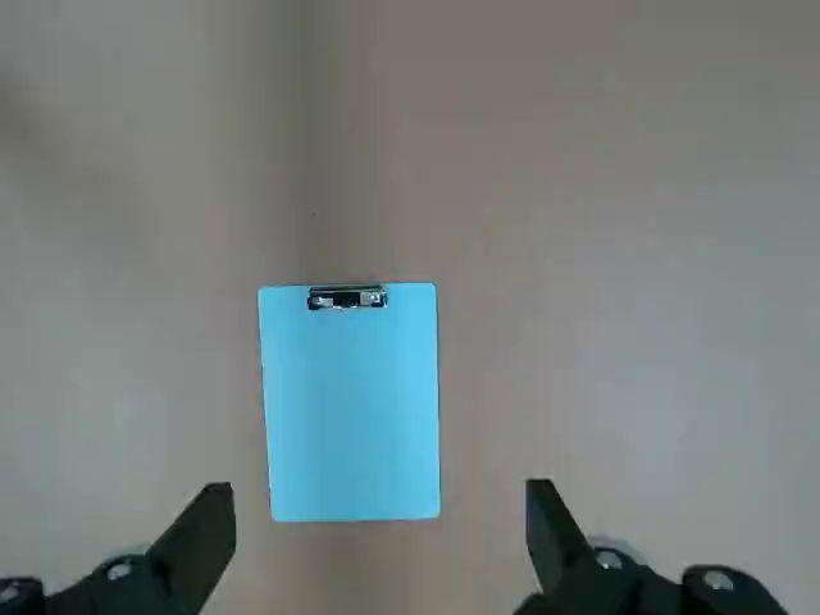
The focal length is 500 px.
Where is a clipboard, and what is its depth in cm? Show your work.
Location: (349, 351)
Edges: (347, 286), (353, 520)
Apparent size = √((353 − 347)² + (520 − 286)²) = 234 px
True size ≈ 30.7 cm
Depth = focal length × true size / apparent size = 500 × 30.7 / 234 = 65.6 cm
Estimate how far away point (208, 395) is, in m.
0.633
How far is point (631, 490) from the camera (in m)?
0.642
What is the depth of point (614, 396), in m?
0.631
